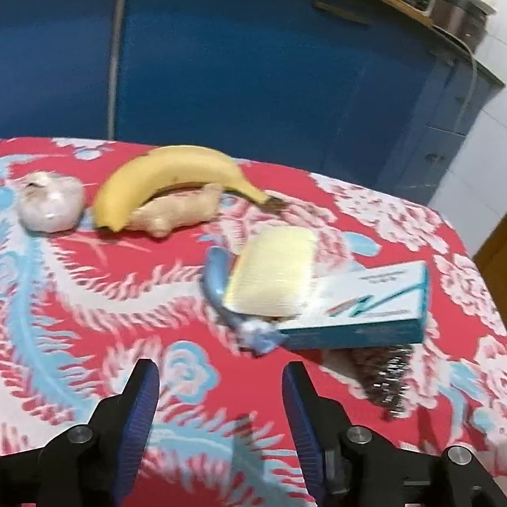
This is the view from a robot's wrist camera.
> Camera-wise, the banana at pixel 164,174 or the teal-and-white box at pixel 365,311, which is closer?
The closer one is the teal-and-white box.
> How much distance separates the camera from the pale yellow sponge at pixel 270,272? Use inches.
It's about 8.4 in away.
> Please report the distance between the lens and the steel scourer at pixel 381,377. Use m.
About 0.189 m from the camera.
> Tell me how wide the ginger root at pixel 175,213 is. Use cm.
Best guess: 2.9 cm.
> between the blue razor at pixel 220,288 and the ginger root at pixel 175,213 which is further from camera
Farther: the ginger root
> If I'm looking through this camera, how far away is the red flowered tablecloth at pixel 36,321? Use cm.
Around 19.1 cm.
